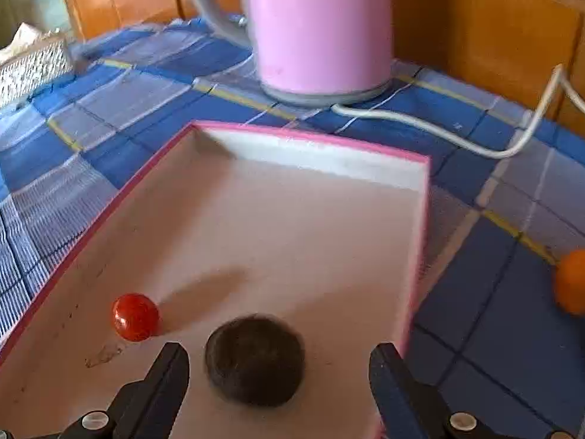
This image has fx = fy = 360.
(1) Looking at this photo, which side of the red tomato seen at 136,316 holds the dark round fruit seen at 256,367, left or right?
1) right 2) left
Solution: 1)
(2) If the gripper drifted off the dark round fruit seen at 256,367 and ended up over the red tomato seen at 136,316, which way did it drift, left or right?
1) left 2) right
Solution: 1)
